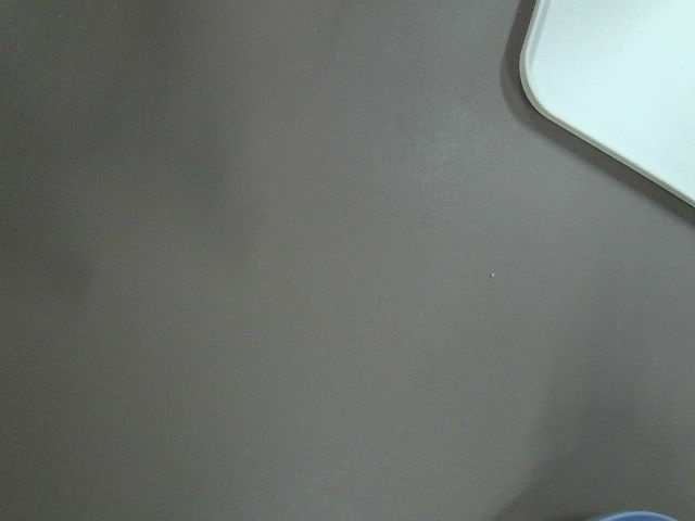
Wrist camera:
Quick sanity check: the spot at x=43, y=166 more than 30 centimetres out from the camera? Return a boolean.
False

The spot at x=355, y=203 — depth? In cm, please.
28.9 centimetres

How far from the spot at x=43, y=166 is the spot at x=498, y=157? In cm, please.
25.6 centimetres

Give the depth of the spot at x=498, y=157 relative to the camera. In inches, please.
12.8 inches

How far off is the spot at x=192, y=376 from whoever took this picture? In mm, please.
255 millimetres

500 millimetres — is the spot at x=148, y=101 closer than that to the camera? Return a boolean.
True

